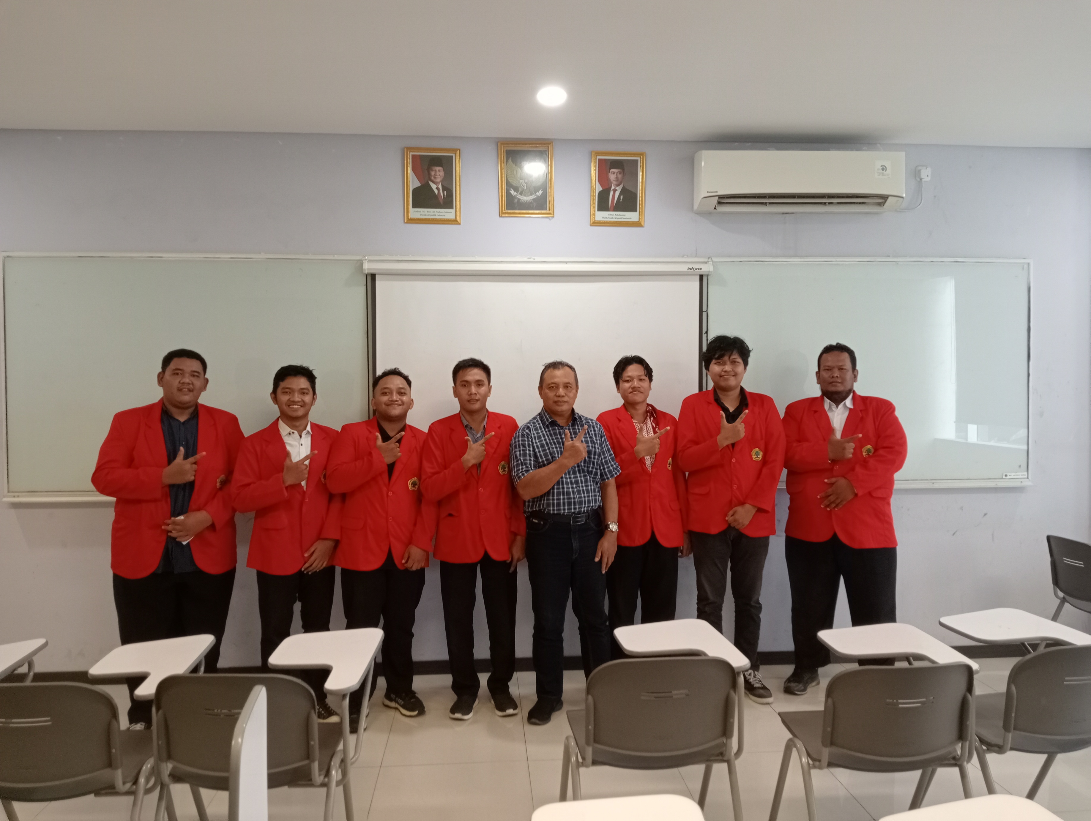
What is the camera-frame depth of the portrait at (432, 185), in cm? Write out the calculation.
Edges: (432, 148), (432, 223)
Real size across the view ~ 39.9 cm
Size in pixels = 223 - 148 = 75 px
Focal length ~ 880 px
Depth = focal length * real size / size in pixels = 880 * 39.9 / 75 = 468.2 cm
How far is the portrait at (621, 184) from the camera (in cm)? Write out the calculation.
Edges: (617, 151), (617, 225)
Real size across the view ~ 39.9 cm
Size in pixels = 225 - 151 = 74 px
Depth = focal length * real size / size in pixels = 880 * 39.9 / 74 = 474.5 cm
